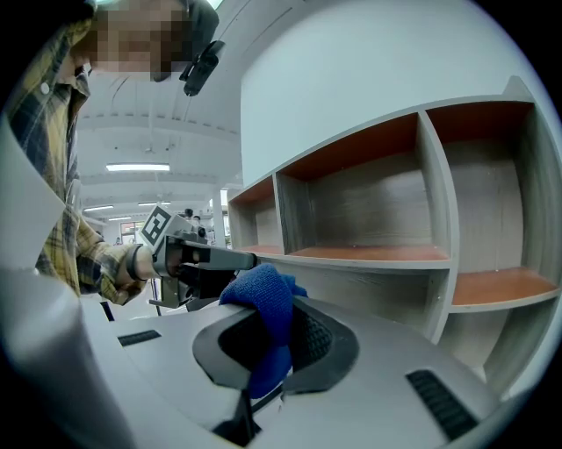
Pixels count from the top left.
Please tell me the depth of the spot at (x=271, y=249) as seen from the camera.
Approx. 43.0 centimeters.
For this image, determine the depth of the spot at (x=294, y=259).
Approx. 28.4 centimeters.
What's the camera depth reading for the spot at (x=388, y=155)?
Approx. 23.1 centimeters.
